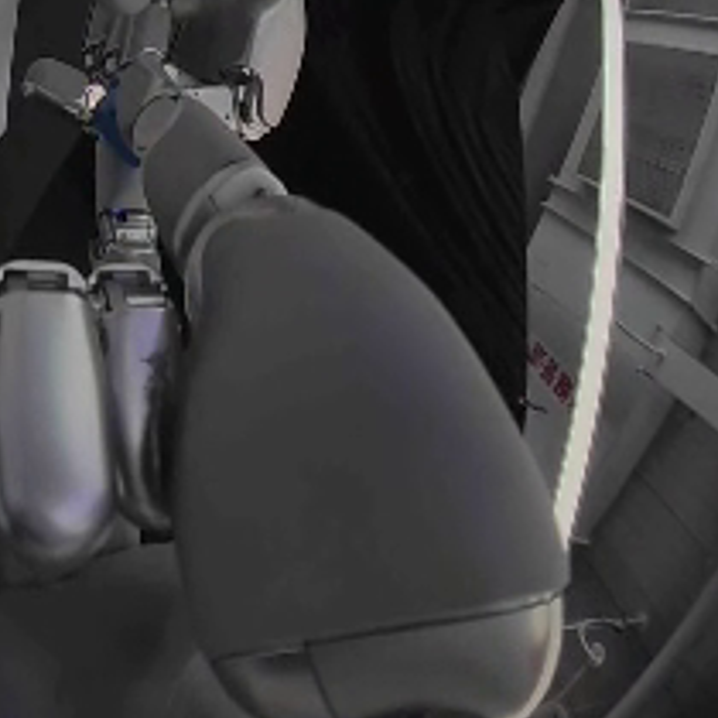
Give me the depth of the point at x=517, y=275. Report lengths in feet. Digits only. 4.5
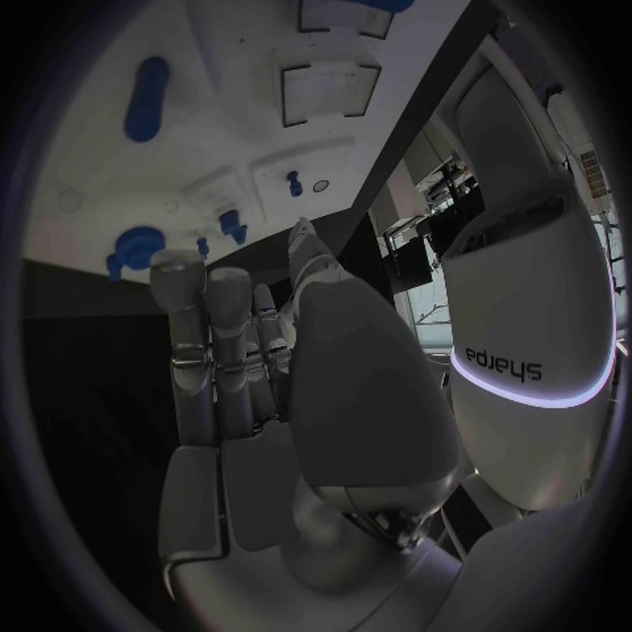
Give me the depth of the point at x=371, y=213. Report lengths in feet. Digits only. 4.7
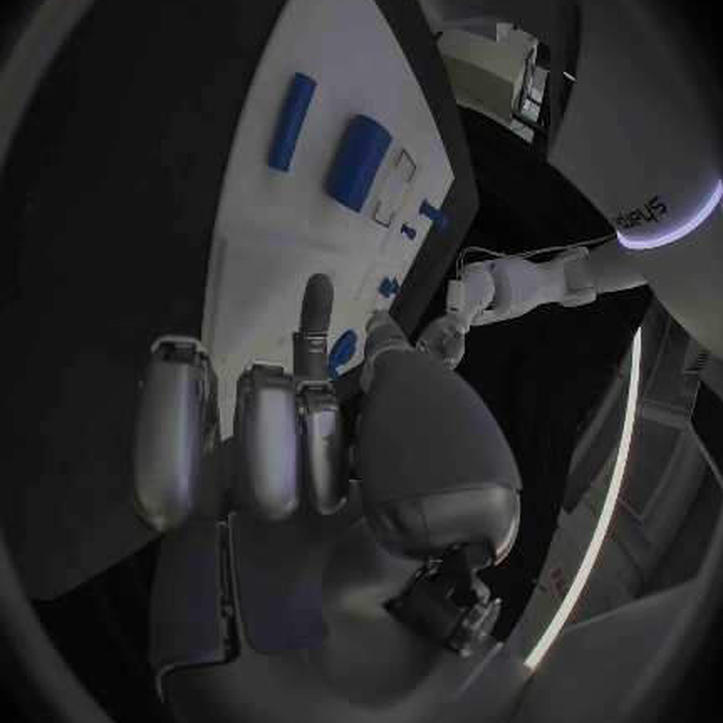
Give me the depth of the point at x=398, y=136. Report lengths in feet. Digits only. 0.6
